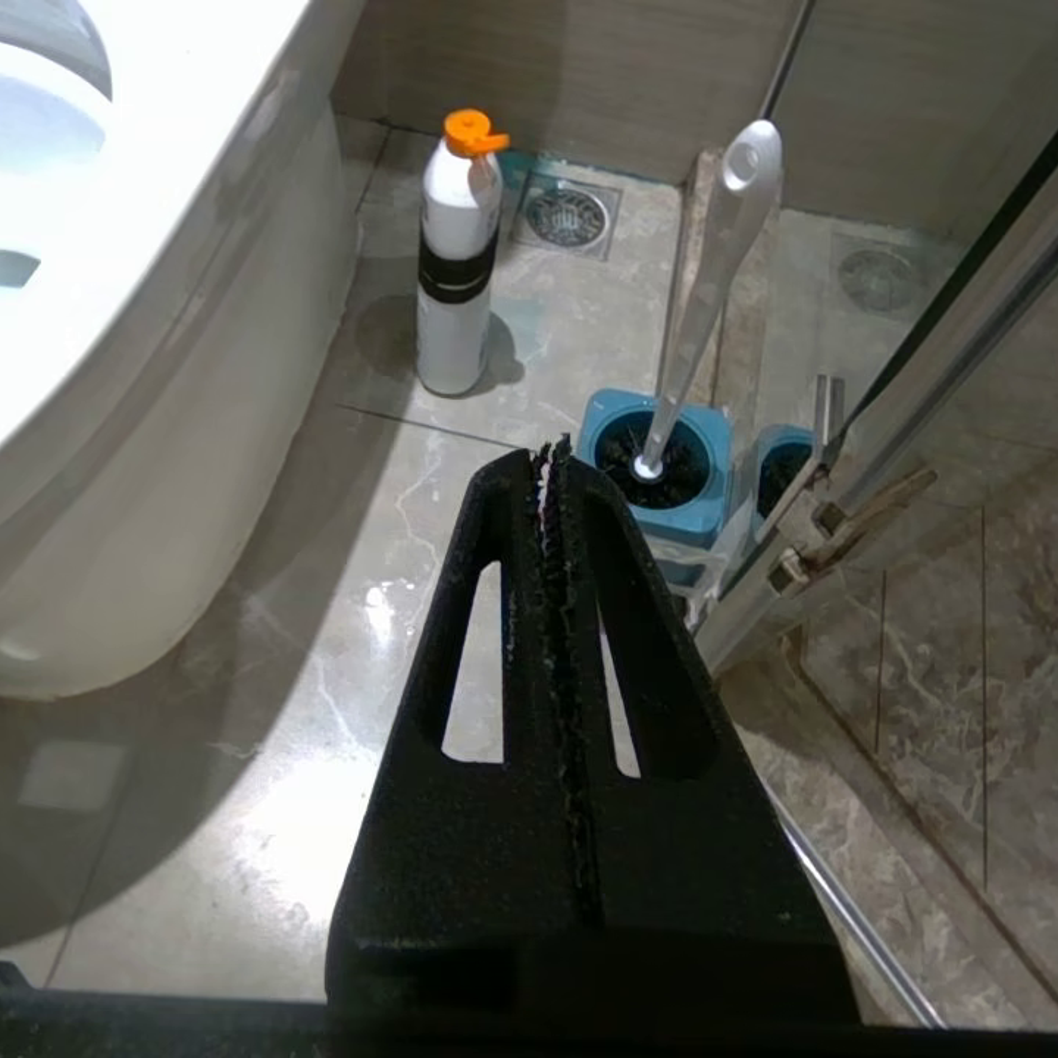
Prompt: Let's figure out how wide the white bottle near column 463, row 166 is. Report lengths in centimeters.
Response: 5.5 cm

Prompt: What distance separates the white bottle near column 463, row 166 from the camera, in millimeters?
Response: 648 mm

